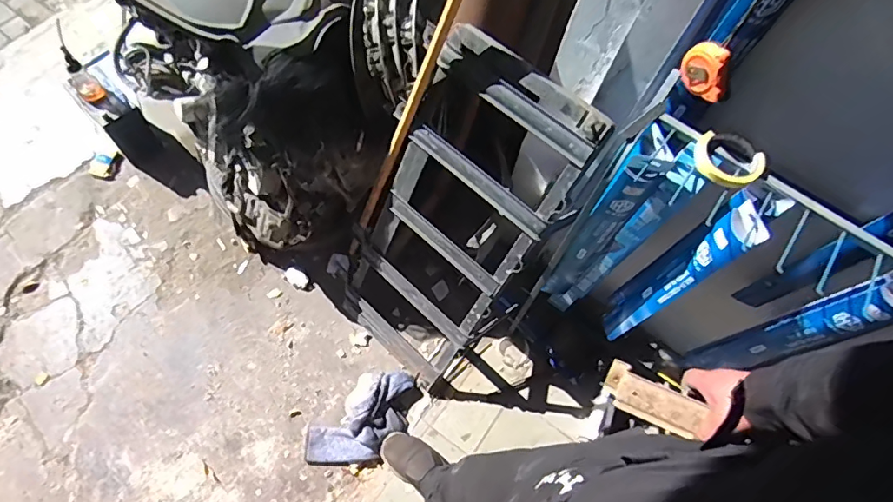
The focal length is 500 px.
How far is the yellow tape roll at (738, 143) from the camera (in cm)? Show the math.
Opposite edges: (693, 160), (767, 160)
Real size ≈ 10.8 cm
Apparent size = 767 - 693 = 74 px
Depth = focal length · real size / apparent size = 500 · 10.8 / 74 = 73.0 cm
